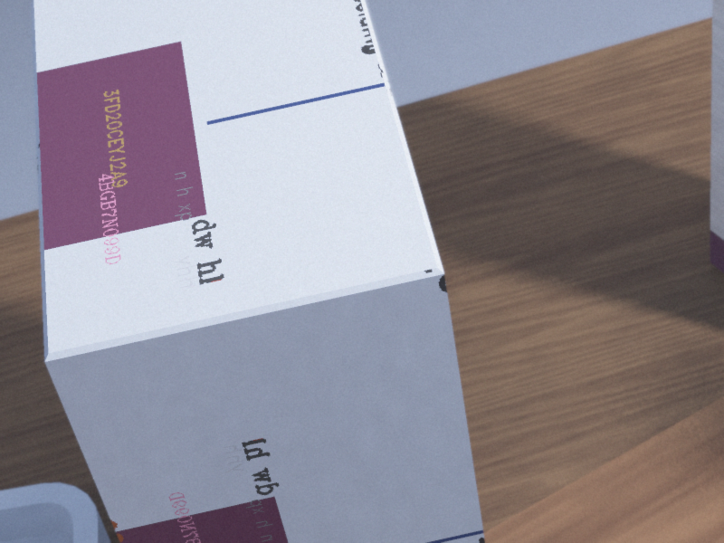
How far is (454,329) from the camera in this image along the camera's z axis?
0.511 m

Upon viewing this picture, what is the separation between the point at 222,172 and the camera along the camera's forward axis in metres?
0.267

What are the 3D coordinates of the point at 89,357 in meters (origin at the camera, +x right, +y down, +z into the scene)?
(-0.040, 0.013, 0.245)

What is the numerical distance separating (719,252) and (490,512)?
0.112 meters

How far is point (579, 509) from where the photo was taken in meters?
0.456

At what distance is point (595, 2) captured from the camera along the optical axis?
1670mm

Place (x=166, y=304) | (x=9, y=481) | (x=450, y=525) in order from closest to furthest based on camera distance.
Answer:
(x=166, y=304), (x=450, y=525), (x=9, y=481)

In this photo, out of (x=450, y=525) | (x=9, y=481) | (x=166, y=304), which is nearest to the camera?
(x=166, y=304)

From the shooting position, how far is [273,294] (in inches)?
9.70

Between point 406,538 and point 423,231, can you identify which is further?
point 406,538

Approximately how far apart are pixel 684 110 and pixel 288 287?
347 mm

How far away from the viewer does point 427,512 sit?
28.5cm

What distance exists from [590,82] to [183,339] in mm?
363

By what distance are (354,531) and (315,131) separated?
0.069 meters

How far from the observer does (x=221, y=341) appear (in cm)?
24.8

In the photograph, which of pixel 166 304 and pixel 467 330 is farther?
pixel 467 330

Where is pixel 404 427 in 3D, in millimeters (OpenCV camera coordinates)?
(7, 25, 268)

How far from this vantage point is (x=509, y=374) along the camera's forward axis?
495mm

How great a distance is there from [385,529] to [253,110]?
75 mm

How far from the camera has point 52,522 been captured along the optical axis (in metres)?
0.469

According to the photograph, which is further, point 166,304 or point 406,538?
point 406,538

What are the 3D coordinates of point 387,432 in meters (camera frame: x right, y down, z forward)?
(0.004, 0.026, 0.268)

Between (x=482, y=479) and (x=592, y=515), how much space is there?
3.4cm
